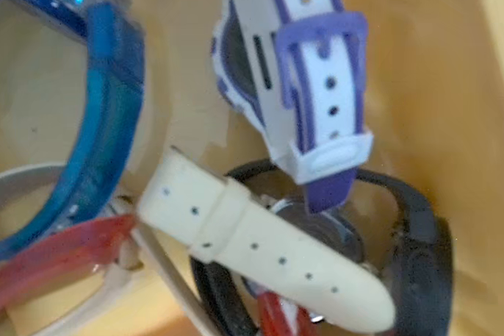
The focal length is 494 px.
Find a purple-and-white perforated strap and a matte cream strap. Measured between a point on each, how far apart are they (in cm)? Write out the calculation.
Purple-and-white perforated strap: at (302, 39), depth: about 9.8 cm
Matte cream strap: at (271, 245), depth: about 10.3 cm
Offset across the image: about 3.9 cm
Depth offset = 10.3 - 9.8 = 0.5 cm
Straight-line distance = sqrt(offset across the image^2 + depth offset^2) = sqrt(3.9^2 + 0.5^2) = 3.9 cm
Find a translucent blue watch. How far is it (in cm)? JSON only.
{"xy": [27, 76], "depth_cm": 14.2}
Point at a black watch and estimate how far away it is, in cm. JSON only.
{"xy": [418, 283], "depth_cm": 11.5}
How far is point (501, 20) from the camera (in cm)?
8.5
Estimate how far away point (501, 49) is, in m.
0.09
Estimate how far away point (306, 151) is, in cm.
10.5
